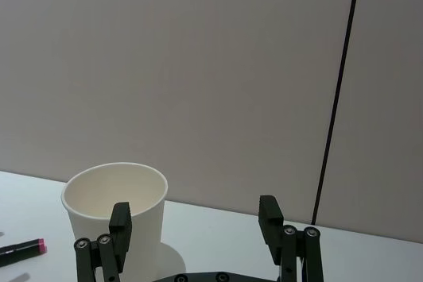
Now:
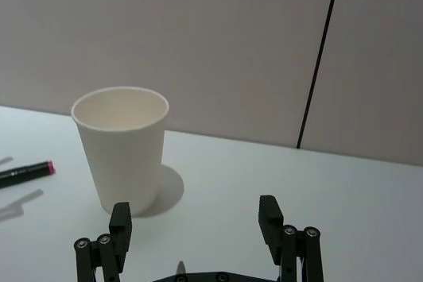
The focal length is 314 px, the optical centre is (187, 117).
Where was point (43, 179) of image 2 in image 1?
[32, 260]
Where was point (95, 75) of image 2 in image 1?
[96, 143]
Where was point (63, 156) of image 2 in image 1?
[56, 232]
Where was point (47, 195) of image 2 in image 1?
[34, 279]
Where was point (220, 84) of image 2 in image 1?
[224, 155]
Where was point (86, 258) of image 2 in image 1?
on the gripper
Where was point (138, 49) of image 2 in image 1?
[140, 118]
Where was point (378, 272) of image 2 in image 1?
out of view
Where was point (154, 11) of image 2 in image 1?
[156, 82]
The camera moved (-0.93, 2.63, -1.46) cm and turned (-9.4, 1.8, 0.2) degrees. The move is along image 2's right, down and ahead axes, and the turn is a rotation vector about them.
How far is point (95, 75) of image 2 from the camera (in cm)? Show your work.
In image 1: (96, 143)
Lens distortion: small
With the camera's turn undone = (96, 143) rotated by (9.4, -1.8, -0.2) degrees = (85, 92)
Disparity in y = 92 - 75 = 17 px
Pixels from centre = 92 - 117 = -25 px
Depth = (focal length · move down - pixels from centre · move ahead) / disparity = (314 · 2.63 - (-25) · (-1.46)) / 17 = (825.82 - 36.5) / 17 = 789.32 / 17 = 46.4 cm
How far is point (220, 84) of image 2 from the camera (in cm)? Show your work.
In image 1: (224, 155)
Lens distortion: small
With the camera's turn undone = (224, 155) rotated by (9.4, -1.8, -0.2) degrees = (214, 103)
Disparity in y = 103 - 84 = 19 px
Pixels from centre = 103 - 117 = -14 px
Depth = (focal length · move down - pixels from centre · move ahead) / disparity = (314 · 2.63 - (-14) · (-1.46)) / 19 = (825.82 - 20.44) / 19 = 805.38 / 19 = 42.4 cm
